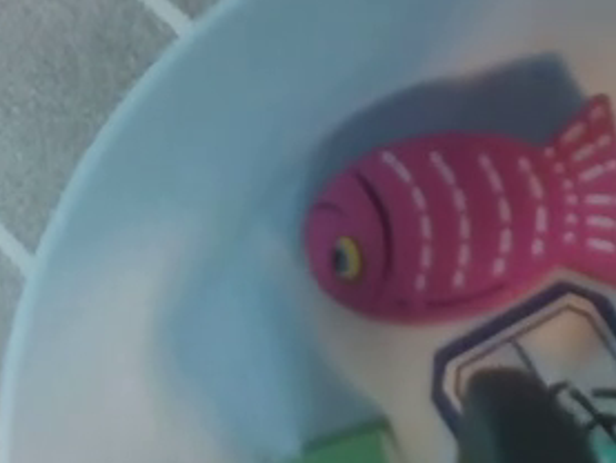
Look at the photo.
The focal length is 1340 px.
Operator: What's nearer the camera in this picture, the surface at 210,56 or the surface at 328,355?
Robot: The surface at 210,56
Operator: Need depth of the surface at 416,303 from the camera.
Robot: 17.4 cm
Operator: What's the range from the camera to the surface at 368,404?
Robot: 17.6 cm
